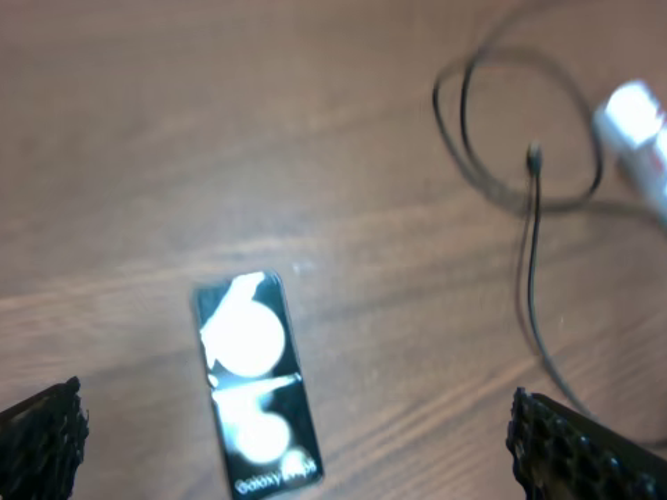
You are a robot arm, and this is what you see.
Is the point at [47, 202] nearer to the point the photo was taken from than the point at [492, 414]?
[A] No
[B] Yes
[B]
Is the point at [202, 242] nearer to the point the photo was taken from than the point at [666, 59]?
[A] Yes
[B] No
[A]
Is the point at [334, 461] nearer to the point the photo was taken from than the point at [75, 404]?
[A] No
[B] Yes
[A]
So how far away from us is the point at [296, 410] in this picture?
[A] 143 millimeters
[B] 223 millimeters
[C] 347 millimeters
[C]
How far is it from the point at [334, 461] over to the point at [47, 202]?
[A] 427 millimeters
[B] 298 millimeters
[B]
